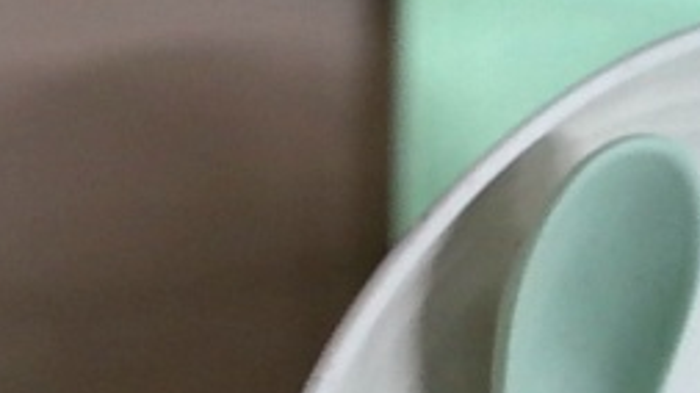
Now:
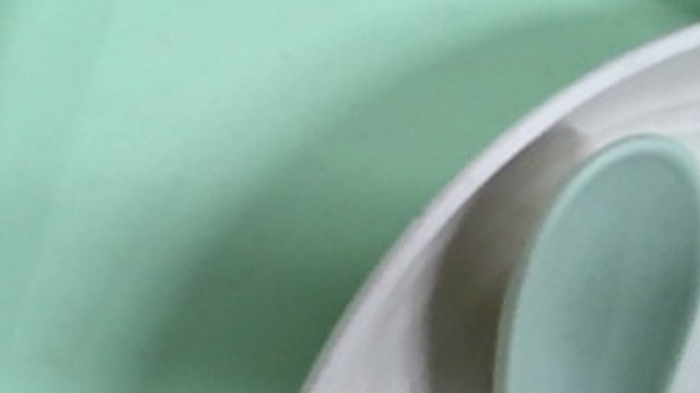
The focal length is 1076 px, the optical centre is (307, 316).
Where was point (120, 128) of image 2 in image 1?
[488, 1]
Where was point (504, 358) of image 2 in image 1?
moved
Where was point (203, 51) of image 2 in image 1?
out of view
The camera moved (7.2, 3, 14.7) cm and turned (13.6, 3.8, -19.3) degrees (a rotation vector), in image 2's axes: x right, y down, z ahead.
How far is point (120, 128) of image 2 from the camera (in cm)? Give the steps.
Same point in image 1: (488, 1)
Lens distortion: small
With the camera's turn undone = (488, 1) rotated by (-13.6, -3.8, 19.3) degrees = (460, 324)
Shift in x = 460 - 120 = 340 px
Pixels from centre = 460 - 307 = 153 px
Depth = (focal length · move right - pixels from centre · move ahead) / shift = (1076 · 7.2 - 153 · 14.7) / 340 = (7747.2 - 2249.1) / 340 = 5498.1 / 340 = 16.2 cm
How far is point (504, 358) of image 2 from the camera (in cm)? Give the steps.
Same point in image 1: it moved, so can't triangulate
Depth ≈ 15.7 cm
